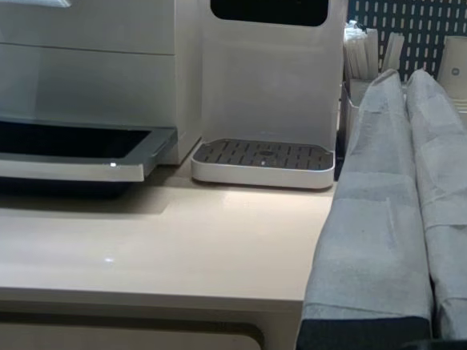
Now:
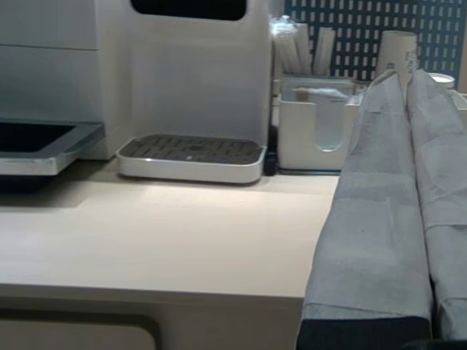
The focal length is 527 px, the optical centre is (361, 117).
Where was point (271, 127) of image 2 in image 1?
[337, 132]
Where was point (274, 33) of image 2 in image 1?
[346, 38]
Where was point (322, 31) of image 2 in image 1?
[392, 36]
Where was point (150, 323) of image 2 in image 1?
[256, 332]
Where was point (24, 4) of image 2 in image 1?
[103, 9]
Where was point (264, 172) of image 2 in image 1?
[334, 178]
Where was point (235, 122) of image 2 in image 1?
[304, 127]
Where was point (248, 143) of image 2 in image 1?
[316, 148]
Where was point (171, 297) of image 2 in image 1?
[279, 305]
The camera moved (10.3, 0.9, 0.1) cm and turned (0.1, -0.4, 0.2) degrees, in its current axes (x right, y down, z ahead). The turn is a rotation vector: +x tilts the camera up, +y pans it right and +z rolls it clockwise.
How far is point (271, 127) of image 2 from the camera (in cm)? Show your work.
Same point in image 1: (337, 132)
Lens distortion: small
Without the rotation = (337, 132) rotated by (-0.1, 0.4, -0.2) degrees = (341, 133)
Parallax in x = 341 - 271 = 70 px
Pixels from centre = 341 - 361 = -20 px
Depth = (focal length * move right - pixels from centre * move ahead) / parallax = (527 * 10.3 - (-20) * 0.1) / 70 = (5428.1 - (-2)) / 70 = 5430.1 / 70 = 77.6 cm
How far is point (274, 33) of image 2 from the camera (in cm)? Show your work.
Same point in image 1: (346, 38)
Lens distortion: small
Without the rotation = (346, 38) rotated by (-0.1, 0.4, -0.2) degrees = (349, 39)
Parallax in x = 349 - 274 = 75 px
Pixels from centre = 349 - 361 = -12 px
Depth = (focal length * move right - pixels from centre * move ahead) / parallax = (527 * 10.3 - (-12) * 0.1) / 75 = (5428.1 - (-1.2)) / 75 = 5429.3 / 75 = 72.4 cm
